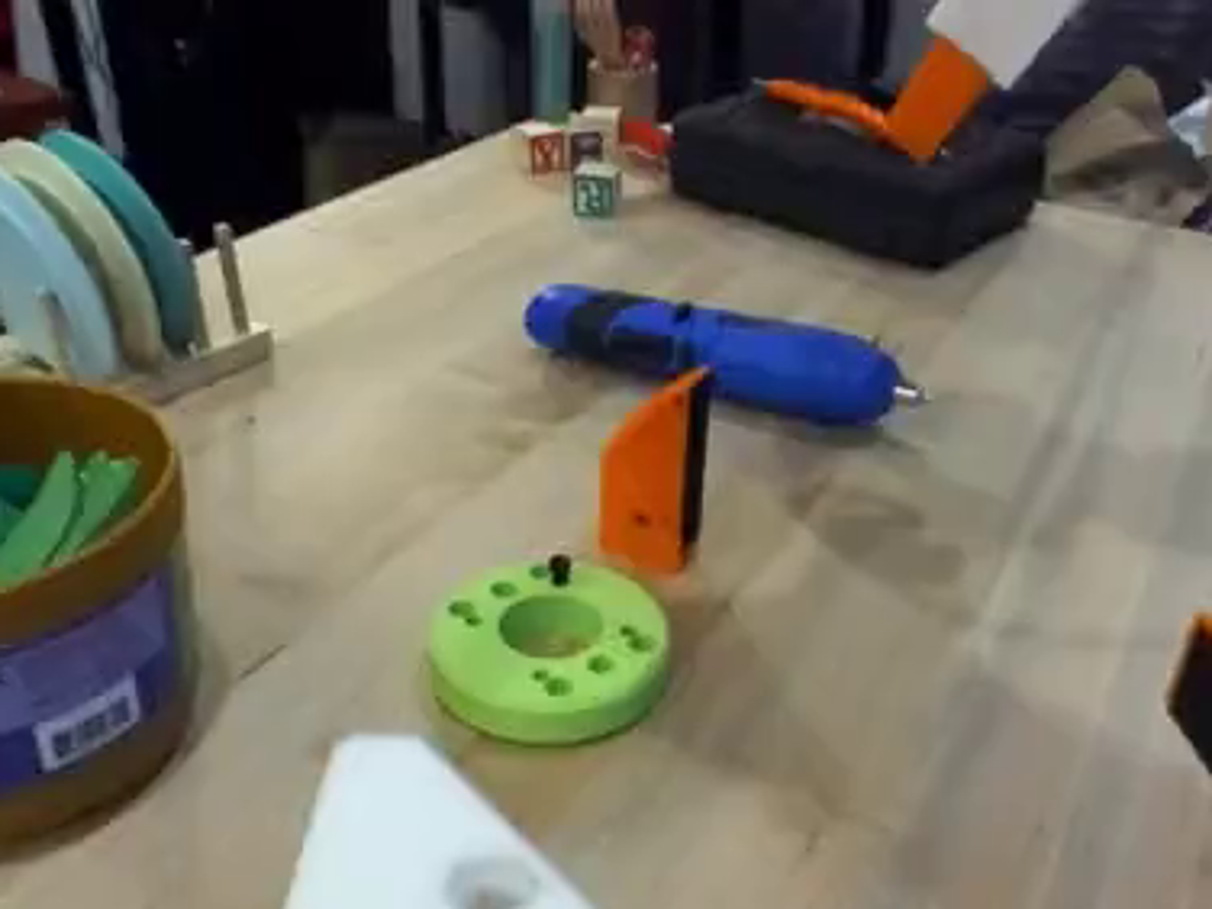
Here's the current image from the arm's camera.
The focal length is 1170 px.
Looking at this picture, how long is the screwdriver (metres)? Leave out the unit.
0.216
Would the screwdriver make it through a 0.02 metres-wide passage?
No.
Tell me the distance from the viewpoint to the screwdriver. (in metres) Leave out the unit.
0.578
